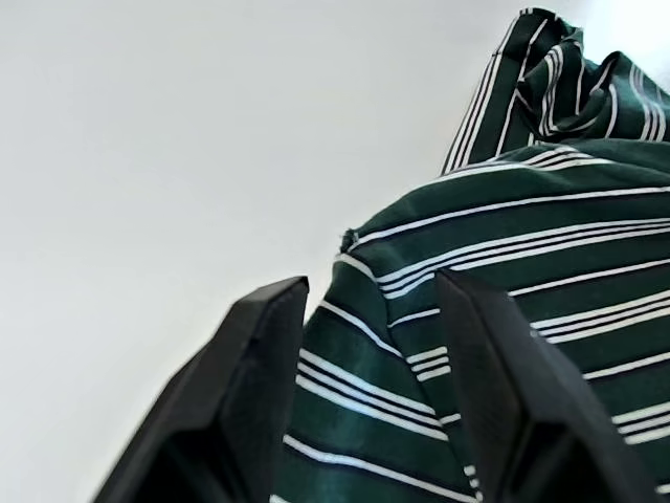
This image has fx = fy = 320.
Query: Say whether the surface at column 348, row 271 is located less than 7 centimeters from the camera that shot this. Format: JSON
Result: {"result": false}
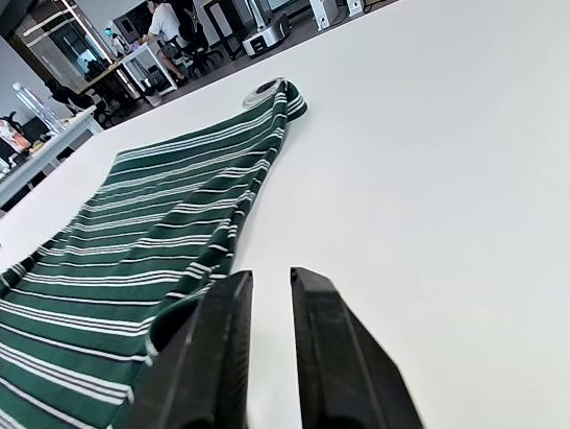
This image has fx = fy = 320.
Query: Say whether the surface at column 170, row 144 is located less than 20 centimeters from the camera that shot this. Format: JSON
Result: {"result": false}
